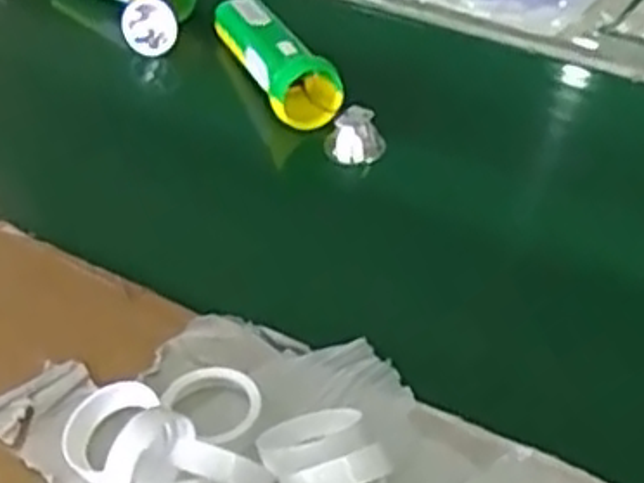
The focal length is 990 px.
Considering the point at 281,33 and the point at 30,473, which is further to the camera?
the point at 281,33

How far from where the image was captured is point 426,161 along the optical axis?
0.76 metres

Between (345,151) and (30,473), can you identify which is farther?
(345,151)

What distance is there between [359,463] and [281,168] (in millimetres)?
366

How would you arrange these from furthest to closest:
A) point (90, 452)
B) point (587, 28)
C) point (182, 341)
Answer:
point (587, 28) → point (182, 341) → point (90, 452)

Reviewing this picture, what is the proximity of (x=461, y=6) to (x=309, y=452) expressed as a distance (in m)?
0.56

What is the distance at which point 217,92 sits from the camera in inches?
34.21

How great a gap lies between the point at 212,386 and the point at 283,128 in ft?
0.93

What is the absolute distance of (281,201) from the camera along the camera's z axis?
0.78m

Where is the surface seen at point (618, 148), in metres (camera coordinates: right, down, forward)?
(0.216, -0.067, 0.740)

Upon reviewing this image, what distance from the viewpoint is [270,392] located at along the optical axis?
526mm

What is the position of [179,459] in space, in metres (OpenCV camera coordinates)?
(-0.064, 0.098, 0.433)

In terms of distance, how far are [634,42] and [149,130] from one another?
1.377ft

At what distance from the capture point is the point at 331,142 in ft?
2.38

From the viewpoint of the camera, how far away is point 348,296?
787 mm

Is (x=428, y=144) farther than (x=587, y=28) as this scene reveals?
No

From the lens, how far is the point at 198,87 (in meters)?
0.88

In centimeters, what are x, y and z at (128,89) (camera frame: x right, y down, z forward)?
(-16.9, -13.2, 87.1)

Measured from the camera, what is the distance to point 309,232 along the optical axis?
78.8cm

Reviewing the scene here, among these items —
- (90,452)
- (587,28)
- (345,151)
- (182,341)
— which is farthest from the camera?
(587,28)

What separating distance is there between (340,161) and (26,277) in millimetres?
247

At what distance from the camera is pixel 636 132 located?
29.20 inches

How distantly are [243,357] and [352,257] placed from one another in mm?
243
